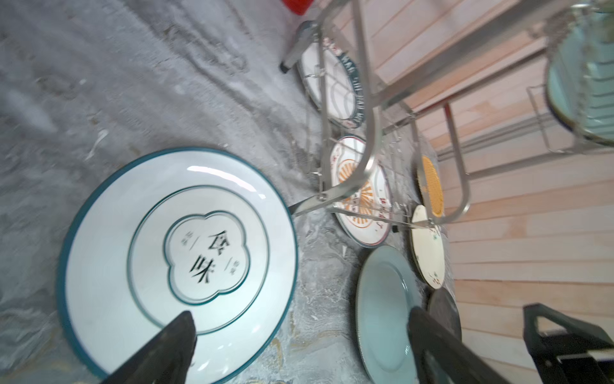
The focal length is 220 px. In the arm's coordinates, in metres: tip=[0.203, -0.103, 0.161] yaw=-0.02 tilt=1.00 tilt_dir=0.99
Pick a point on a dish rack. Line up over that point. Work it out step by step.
Dish rack: pixel (519, 19)
Spot straight below the gripper: (196, 299)
Gap right in the image ~ 0.087 m
Gap up in the image ~ 0.151 m
Image right, in the arm's axes = (cos(yaw), sin(yaw)) = (cos(-0.02), sin(-0.02)) = (1.000, -0.020)
Image up, in the arm's axes = (-sin(yaw), cos(yaw)) = (0.020, 1.000)
Move = gap right * image right + gap up * image up = 0.087 * (1.000, -0.020) + 0.151 * (0.020, 1.000) = (0.090, 0.149) m
New position = tip + move = (0.203, -0.103) + (0.090, 0.149) = (0.293, 0.046) m
Length of the move = sqrt(0.090**2 + 0.149**2) = 0.174 m
Lined up to begin with (within 0.02 m)? 0.174 >= 0.02, so no
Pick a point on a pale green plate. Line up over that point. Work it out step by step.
Pale green plate: pixel (387, 295)
Spot straight below the gripper: (196, 299)
Gap right in the image ~ 0.332 m
Gap up in the image ~ -0.012 m
Image right, in the arm's axes = (cos(yaw), sin(yaw)) = (cos(-0.02), sin(-0.02)) = (1.000, -0.020)
Image up, in the arm's axes = (-sin(yaw), cos(yaw)) = (0.020, 1.000)
Move = gap right * image right + gap up * image up = 0.332 * (1.000, -0.020) + (-0.012) * (0.020, 1.000) = (0.332, -0.019) m
New position = tip + move = (0.203, -0.103) + (0.332, -0.019) = (0.535, -0.122) m
Length of the move = sqrt(0.332**2 + (-0.019)**2) = 0.333 m
Lined up to begin with (within 0.02 m)? 0.333 >= 0.02, so no
